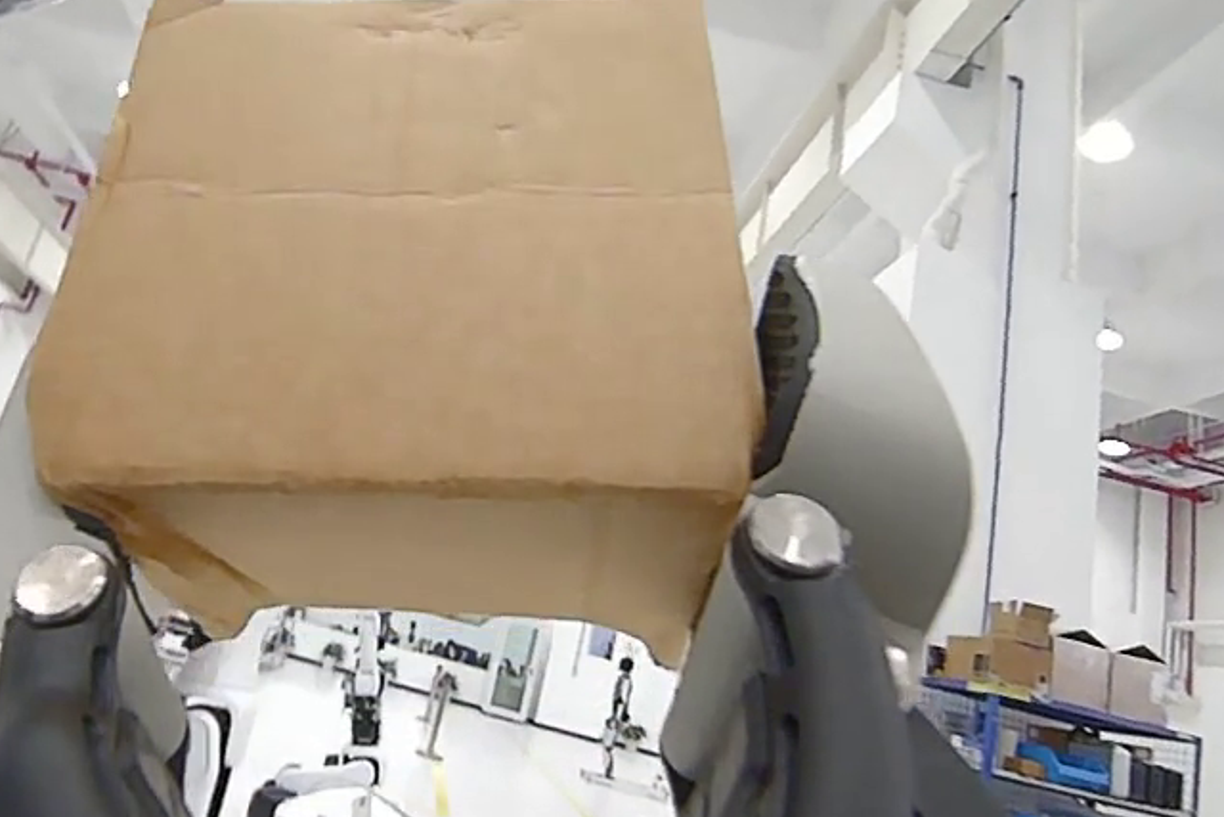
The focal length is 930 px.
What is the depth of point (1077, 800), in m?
4.003
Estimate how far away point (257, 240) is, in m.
0.109
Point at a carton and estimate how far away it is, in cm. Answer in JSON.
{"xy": [400, 314], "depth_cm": 10.5}
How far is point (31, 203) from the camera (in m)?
6.817
